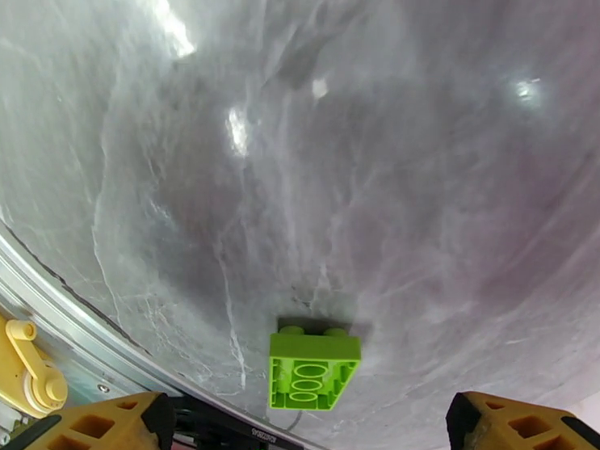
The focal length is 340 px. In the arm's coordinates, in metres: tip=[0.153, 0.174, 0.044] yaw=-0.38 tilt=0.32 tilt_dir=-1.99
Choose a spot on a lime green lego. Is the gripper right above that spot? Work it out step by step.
Lime green lego: pixel (311, 373)
Spot straight below the gripper: (316, 331)
Error right in the image ≈ -0.002 m
Error up in the image ≈ -0.025 m
Image right, in the arm's axes = (cos(yaw), sin(yaw)) = (cos(-0.38), sin(-0.38)) = (0.929, -0.371)
Image up, in the arm's axes = (-sin(yaw), cos(yaw)) = (0.371, 0.929)
Move = error right × image right + error up × image up = -0.002 × (0.929, -0.371) + (-0.025) × (0.371, 0.929) = (-0.011, -0.022) m
Goal = tip + move = (0.153, 0.174) + (-0.011, -0.022) = (0.142, 0.152) m
Length of the move = √((-0.011)² + (-0.022)²) = 0.025 m
Lined up (within 0.02 m)? 0.025 ≥ 0.02, so no
